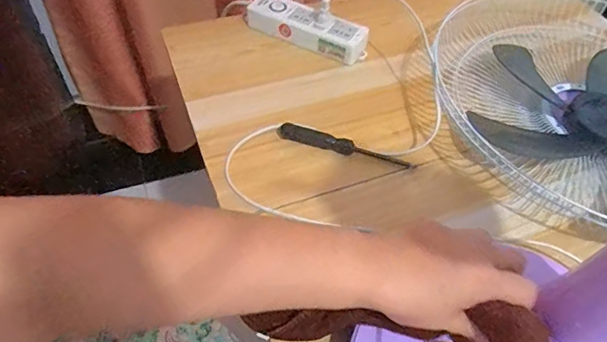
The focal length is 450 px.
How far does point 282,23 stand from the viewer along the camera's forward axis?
641 millimetres

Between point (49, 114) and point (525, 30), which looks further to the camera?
point (49, 114)

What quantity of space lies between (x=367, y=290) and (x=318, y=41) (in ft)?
1.368

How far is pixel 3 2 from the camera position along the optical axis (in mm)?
818

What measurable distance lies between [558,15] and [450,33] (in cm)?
19.9

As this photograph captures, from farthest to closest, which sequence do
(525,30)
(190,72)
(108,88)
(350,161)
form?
(108,88), (525,30), (190,72), (350,161)

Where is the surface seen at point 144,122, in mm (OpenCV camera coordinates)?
(-375, -115, 1098)

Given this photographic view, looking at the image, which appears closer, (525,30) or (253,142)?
(253,142)

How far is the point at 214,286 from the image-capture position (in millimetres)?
263

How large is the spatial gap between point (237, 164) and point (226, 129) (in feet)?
0.186

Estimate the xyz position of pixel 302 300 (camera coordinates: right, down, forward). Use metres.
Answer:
(0.000, 0.083, 0.289)

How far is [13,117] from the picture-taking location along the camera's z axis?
1.014 m

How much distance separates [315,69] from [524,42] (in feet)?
1.037

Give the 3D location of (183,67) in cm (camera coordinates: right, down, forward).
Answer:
(-15.6, -13.6, 60.4)

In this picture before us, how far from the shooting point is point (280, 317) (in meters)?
0.388

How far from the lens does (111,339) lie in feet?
1.528

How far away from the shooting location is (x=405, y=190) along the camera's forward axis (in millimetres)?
493

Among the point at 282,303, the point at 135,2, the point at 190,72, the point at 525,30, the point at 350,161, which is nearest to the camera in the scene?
the point at 282,303

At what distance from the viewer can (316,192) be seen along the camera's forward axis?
19.30 inches

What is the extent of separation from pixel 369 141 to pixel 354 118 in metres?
0.040

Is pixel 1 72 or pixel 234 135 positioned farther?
pixel 1 72

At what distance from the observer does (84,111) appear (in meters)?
1.095

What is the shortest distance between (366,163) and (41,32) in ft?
2.429
